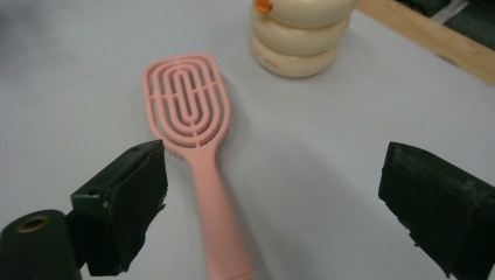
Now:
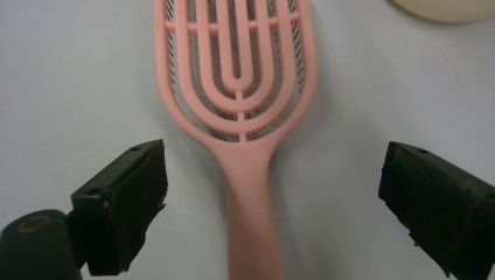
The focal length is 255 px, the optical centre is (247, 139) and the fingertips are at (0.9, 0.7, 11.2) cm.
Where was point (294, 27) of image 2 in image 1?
[215, 88]
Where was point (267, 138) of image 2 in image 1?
[211, 143]
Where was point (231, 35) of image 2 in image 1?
[184, 97]
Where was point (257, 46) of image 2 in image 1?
[198, 100]
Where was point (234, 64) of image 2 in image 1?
[187, 109]
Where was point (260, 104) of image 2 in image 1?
[204, 126]
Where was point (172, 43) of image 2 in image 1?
[154, 105]
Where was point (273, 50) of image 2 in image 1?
[207, 101]
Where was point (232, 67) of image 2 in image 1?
[187, 111]
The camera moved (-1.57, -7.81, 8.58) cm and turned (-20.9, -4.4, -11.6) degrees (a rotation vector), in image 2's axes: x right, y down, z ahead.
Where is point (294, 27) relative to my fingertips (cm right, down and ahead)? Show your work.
In image 1: (215, 88)
Lens distortion: small
With the camera's turn undone = (215, 88) rotated by (20.9, 4.4, 11.6) degrees = (254, -25)
Disparity in y = -25 − 27 = -52 px
Pixels from centre = -25 − 139 = -164 px
Depth = (focal length × move down − pixels from centre × move ahead) / disparity = (255 × (-7.81) − (-164) × 8.58) / (-52) = (-1991.55 − (-1407.12)) / (-52) = -584.43 / (-52) = 11.2 cm
Right of the camera = (x − centre x) × depth / focal length = (294 − 247) × 11.2 / 255 = 2.1 cm
Down from the camera = (y − centre y) × depth / focal length = (27 − 139) × 11.2 / 255 = -4.9 cm
From the fingertips = (right, down, depth) − fingertips = (2.1, -4.9, 11.2) − (0.9, 0.7, 11.2) = (1.2, -5.6, 0.0) cm
Between the fingers? no
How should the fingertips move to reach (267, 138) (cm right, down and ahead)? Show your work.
In image 1: (211, 143)
Lens distortion: small
With the camera's turn undone = (211, 143) rotated by (20.9, 4.4, 11.6) degrees = (239, 41)
Disparity in y = 41 − 138 = -97 px
Pixels from centre = 41 − 139 = -98 px
Depth = (focal length × move down − pixels from centre × move ahead) / disparity = (255 × (-7.81) − (-98) × 8.58) / (-97) = (-1991.55 − (-840.84)) / (-97) = -1150.71 / (-97) = 11.9 cm
Right of the camera = (x − centre x) × depth / focal length = (267 − 247) × 11.9 / 255 = 0.9 cm
Down from the camera = (y − centre y) × depth / focal length = (138 − 139) × 11.9 / 255 = 0.0 cm
From the fingertips = (right, down, depth) − fingertips = (0.9, 0.0, 11.9) − (0.9, 0.7, 11.2) = (0.0, -0.7, 0.7) cm
Between the fingers? maybe
